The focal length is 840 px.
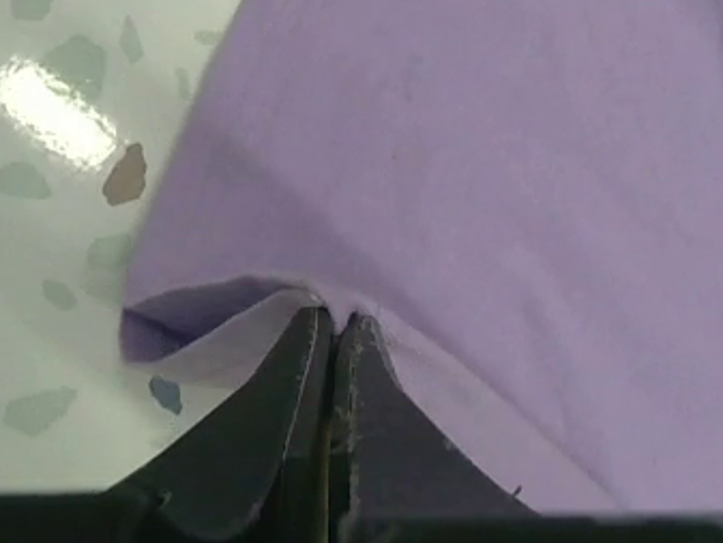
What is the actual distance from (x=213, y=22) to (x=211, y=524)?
0.772 ft

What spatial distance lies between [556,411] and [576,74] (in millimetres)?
129

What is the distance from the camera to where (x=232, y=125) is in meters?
0.275

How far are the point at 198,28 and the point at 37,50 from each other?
0.051m

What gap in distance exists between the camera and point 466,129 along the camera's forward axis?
30.3 cm

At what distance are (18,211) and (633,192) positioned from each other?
0.735 feet

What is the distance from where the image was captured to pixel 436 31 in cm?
30.1

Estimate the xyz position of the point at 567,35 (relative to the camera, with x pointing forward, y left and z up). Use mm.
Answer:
(319, -81, 92)

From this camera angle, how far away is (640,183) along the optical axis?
0.327 m

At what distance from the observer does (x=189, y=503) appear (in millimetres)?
72

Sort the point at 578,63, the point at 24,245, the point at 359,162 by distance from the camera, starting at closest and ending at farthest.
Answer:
the point at 24,245 → the point at 359,162 → the point at 578,63

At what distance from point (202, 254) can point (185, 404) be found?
0.156 ft

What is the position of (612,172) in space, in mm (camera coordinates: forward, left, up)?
(323, -98, 39)

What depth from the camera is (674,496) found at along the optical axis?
32.8 centimetres

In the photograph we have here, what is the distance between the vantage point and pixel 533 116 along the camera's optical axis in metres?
0.313

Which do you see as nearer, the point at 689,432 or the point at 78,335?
the point at 78,335

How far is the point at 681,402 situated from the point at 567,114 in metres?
0.122

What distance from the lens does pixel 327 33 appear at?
287 millimetres

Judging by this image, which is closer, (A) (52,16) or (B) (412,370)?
(A) (52,16)

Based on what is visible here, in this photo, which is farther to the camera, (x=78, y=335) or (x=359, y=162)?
(x=359, y=162)

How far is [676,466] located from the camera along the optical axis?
1.078 ft

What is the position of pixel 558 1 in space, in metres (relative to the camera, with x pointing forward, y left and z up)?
(0.318, -0.078, 0.106)

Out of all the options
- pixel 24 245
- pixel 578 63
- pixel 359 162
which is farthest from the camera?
pixel 578 63
